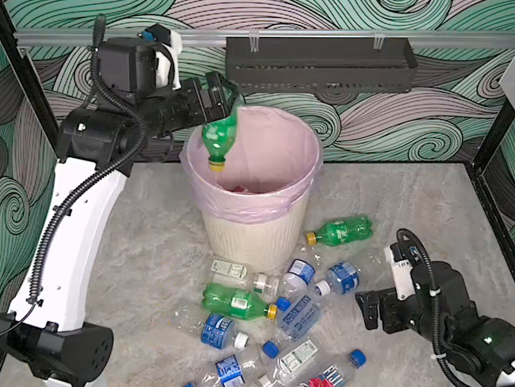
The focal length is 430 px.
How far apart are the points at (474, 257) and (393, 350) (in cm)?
33.4
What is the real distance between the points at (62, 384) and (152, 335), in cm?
40.7
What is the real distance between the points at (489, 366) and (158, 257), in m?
0.73
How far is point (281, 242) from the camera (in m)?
0.93
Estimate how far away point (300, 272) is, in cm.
94.7
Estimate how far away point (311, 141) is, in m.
0.89
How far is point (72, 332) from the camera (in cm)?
45.8
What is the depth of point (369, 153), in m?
1.25
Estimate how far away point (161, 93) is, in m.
0.59
